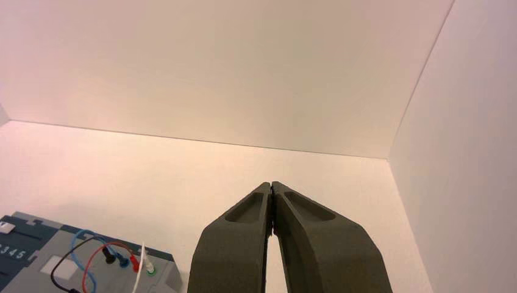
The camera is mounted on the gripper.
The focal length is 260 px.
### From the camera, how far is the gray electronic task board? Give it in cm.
39.6 cm

